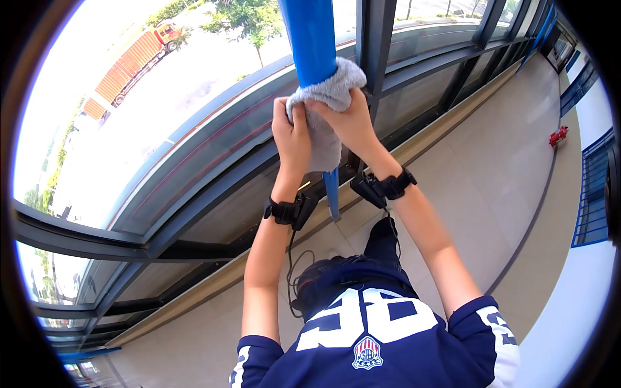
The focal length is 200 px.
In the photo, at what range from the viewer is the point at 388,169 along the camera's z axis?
10.41 inches

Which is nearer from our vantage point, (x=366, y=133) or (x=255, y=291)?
(x=366, y=133)

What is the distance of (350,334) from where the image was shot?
19.9cm

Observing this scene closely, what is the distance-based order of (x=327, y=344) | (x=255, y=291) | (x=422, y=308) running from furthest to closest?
(x=255, y=291) > (x=422, y=308) > (x=327, y=344)

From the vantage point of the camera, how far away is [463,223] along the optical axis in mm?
1442

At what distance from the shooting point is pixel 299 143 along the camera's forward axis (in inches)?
10.80

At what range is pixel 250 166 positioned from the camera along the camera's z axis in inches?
18.25

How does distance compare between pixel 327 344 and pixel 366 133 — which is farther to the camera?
pixel 366 133

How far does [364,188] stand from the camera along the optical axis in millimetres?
318

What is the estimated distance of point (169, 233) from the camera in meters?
0.45

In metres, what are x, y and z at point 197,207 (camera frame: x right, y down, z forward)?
(-0.314, 0.029, 0.454)

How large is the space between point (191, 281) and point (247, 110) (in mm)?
1086

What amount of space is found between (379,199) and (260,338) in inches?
11.19

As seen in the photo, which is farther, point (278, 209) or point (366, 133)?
point (278, 209)

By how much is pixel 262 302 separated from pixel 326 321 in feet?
0.35

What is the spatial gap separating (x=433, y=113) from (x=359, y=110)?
119.1 centimetres

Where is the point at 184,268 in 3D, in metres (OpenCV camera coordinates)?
(-0.788, 0.424, 0.937)

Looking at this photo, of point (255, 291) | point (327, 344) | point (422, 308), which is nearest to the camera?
point (327, 344)

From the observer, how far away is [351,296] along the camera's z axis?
1.000ft

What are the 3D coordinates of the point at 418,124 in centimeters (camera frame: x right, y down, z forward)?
(63.3, -45.1, 107.4)

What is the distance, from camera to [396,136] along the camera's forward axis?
1.05 meters

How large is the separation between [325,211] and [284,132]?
0.91m

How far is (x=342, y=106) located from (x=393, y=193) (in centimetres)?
14.2
